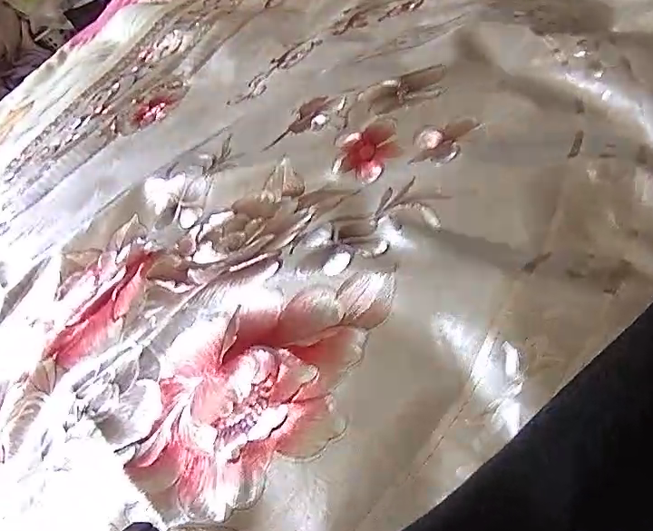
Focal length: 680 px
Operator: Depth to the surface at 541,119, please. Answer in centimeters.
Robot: Approximately 31.2 cm
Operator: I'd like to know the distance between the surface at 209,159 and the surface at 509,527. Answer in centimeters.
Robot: Approximately 35.4 cm
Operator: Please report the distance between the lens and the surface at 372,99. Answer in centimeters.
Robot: Approximately 40.0 cm
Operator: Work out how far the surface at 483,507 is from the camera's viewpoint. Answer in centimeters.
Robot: Approximately 15.7 cm
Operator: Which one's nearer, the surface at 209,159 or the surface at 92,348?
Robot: The surface at 92,348
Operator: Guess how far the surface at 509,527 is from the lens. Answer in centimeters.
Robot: Approximately 15.1 cm
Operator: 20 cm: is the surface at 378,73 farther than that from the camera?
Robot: Yep
